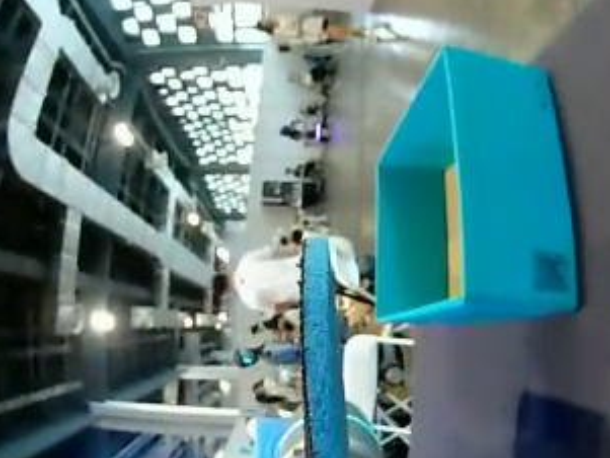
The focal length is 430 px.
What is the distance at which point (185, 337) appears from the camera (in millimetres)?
7899

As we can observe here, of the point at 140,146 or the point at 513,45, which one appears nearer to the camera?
the point at 513,45

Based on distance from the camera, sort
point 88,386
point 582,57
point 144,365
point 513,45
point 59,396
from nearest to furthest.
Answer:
point 582,57 < point 513,45 < point 59,396 < point 88,386 < point 144,365

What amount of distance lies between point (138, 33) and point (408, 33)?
506.7cm

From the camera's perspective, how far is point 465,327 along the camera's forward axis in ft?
2.18

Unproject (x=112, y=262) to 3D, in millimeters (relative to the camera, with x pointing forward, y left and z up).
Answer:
(7389, 3587, -486)

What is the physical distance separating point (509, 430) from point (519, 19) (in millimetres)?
2134

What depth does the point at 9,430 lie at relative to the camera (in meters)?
4.67

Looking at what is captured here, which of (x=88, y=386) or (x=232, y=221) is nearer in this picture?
(x=88, y=386)

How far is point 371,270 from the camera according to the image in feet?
8.29

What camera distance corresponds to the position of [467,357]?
0.65 meters

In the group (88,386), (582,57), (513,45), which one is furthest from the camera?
(88,386)

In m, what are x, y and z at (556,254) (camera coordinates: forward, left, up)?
(0.385, -0.257, -0.016)

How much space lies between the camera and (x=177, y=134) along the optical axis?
8.06 m

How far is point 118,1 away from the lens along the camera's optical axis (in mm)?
5861

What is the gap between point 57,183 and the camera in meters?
5.79

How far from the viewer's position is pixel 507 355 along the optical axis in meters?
0.51

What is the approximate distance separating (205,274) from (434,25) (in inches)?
254.59

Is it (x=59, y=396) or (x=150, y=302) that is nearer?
(x=59, y=396)

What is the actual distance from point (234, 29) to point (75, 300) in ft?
17.31

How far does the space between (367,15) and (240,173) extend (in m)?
3.85

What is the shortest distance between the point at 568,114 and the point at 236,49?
310.81 inches

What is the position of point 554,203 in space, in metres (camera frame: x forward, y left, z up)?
(0.401, -0.262, 0.038)
